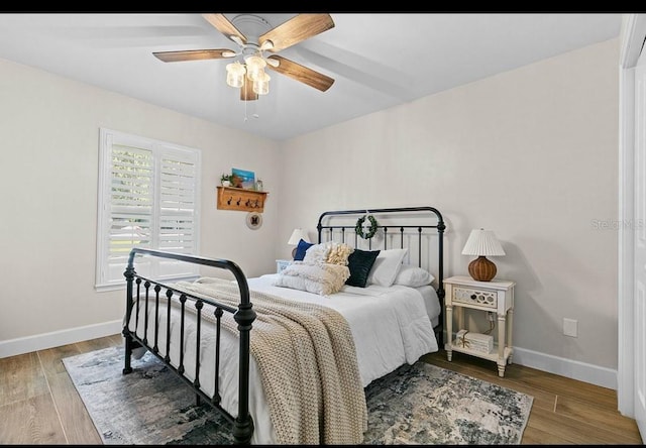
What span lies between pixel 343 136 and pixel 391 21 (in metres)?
1.97

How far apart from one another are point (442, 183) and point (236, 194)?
102 inches

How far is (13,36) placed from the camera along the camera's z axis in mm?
2402

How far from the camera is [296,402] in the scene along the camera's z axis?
1464 mm

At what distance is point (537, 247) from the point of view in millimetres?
2633

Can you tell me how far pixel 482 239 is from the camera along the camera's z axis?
2.60 m

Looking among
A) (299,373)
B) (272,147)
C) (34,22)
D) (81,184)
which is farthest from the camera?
(272,147)

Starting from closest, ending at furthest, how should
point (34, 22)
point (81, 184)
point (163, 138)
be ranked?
point (34, 22) → point (81, 184) → point (163, 138)

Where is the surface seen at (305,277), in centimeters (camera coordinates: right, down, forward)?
(-15, 45, 273)

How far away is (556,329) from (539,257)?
0.57 meters

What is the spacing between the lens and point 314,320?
5.87 feet

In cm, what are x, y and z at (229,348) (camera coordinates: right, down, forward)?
(-46, 61, 159)

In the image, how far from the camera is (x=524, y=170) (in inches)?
107

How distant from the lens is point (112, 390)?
2172 millimetres

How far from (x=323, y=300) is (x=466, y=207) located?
1650 millimetres

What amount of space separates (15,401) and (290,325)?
1.90 meters

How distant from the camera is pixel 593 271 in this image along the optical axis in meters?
2.40

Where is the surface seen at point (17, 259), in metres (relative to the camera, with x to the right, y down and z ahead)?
(-2.63, 0.31, 2.79)

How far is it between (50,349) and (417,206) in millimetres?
3669

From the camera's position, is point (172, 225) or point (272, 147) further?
point (272, 147)

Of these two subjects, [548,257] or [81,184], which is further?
[81,184]

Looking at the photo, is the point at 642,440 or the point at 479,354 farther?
the point at 479,354

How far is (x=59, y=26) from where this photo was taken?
2.27 m
